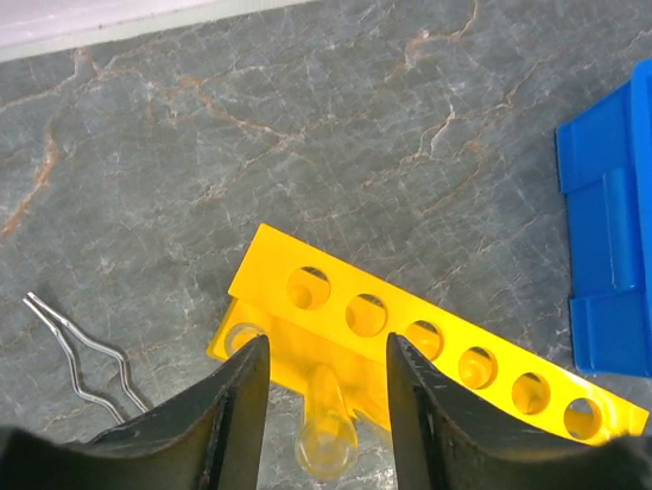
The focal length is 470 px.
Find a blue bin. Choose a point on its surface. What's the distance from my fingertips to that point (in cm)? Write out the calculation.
Where the fingertips would meet: at (328, 345), depth ≈ 14.9 cm
Blue bin: at (631, 154), depth ≈ 27.8 cm
Forward = object depth - fingertip depth = 27.8 - 14.9 = 12.9 cm
Right of the fingertips ≈ 18.1 cm
Down from the fingertips ≈ -9.9 cm
Straight-line distance = sqrt(forward^2 + right^2 + down^2) = sqrt(12.9^2 + 18.1^2 + (-9.9)^2) = 24.3 cm
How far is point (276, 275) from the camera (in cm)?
22.8
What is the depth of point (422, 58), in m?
0.348
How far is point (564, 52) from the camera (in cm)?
36.7
